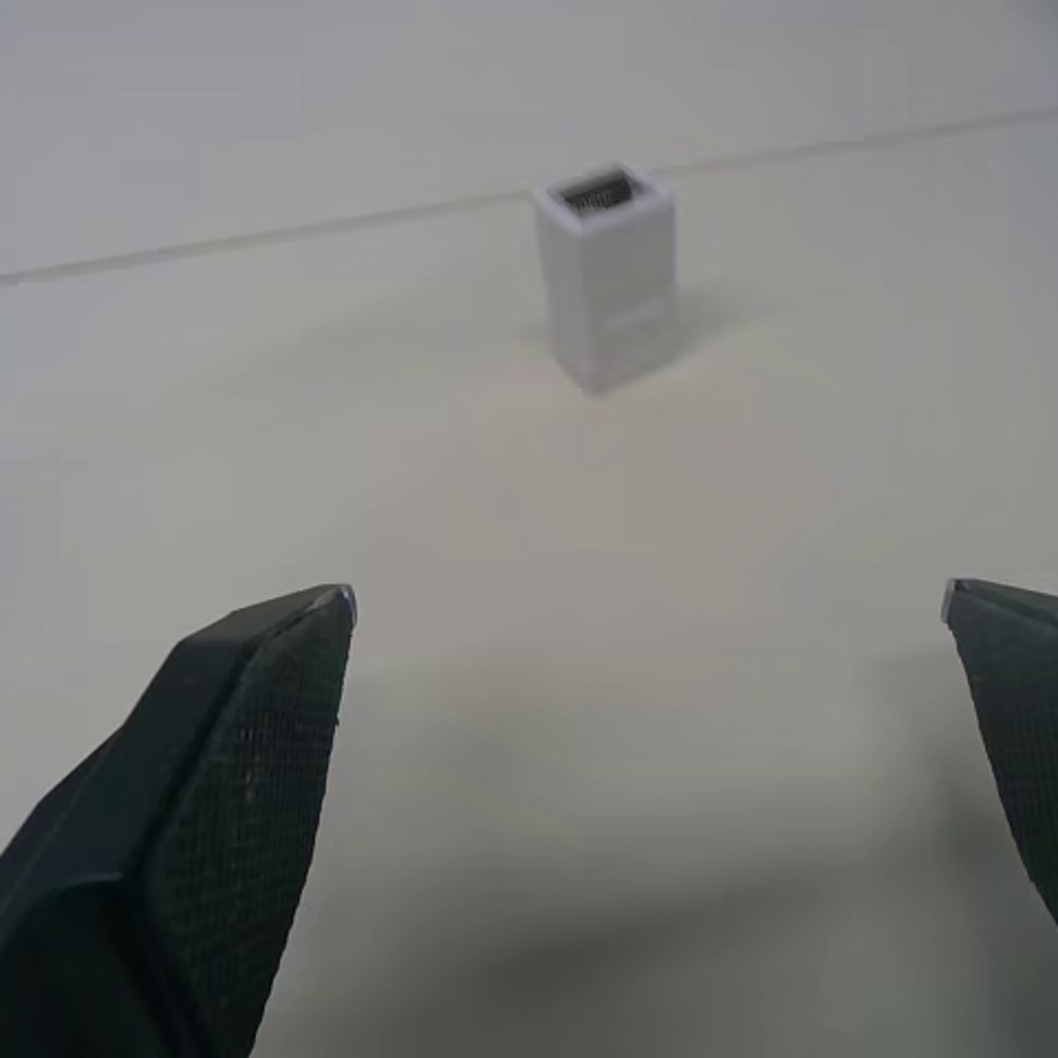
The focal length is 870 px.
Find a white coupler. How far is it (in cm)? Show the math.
Location: (607, 270)
Endpoints: (599, 170), (627, 382)
Size in the image = sqrt((627 - 599)**2 + (382 - 170)**2) = 214 px
True size ~ 4.0 cm
Distance = focal length * true size / size in the image = 870 * 4.0 / 214 = 16.3 cm
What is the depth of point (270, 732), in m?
0.07
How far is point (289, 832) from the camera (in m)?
0.08
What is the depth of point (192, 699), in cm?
6.8
